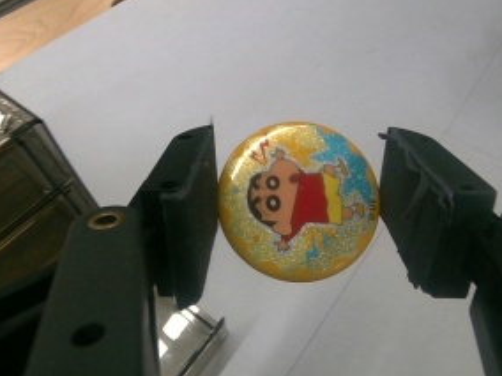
Operator: How wide should I open the fingers to get around the round badge, in cm? Tell me briefly.
Robot: Around 3.8 centimetres, I'd say.
Operator: Give the depth of the round badge relative to the camera. Use cm. Answer in a sentence.
Robot: The camera is 9.2 centimetres from the round badge.
